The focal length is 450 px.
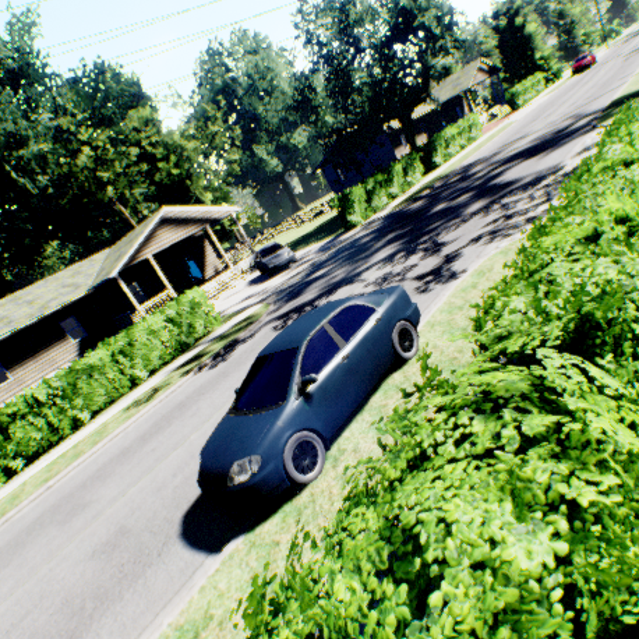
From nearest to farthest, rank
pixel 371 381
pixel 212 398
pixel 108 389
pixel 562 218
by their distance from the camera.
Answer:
pixel 562 218, pixel 371 381, pixel 212 398, pixel 108 389

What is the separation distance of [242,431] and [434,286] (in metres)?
6.75

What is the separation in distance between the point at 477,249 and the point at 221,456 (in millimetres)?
9114

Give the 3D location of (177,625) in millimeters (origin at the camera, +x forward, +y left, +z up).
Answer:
(4996, 1612, -3497)

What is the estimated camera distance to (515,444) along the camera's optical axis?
7.25ft

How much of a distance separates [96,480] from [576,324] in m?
11.2

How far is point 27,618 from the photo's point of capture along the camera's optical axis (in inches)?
270

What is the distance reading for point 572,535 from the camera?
194cm

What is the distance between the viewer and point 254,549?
5.53 meters

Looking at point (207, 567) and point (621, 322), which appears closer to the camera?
point (621, 322)

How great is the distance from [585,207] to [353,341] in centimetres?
368

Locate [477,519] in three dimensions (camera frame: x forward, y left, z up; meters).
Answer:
(1.81, -0.66, -0.84)

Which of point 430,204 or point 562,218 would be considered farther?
point 430,204

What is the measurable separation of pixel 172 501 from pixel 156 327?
11667mm

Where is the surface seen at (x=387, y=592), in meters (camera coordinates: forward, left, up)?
(1.74, -0.27, -1.10)

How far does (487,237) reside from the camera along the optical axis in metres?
12.7

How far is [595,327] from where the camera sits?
11.4 ft

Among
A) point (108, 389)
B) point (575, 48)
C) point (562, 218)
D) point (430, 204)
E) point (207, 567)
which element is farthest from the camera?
point (575, 48)

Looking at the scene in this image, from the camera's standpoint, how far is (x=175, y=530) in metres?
7.04

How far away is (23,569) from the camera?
8434mm

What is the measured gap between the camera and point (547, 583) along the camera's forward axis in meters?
1.57

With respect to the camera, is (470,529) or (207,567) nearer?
(470,529)

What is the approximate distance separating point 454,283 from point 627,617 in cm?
914
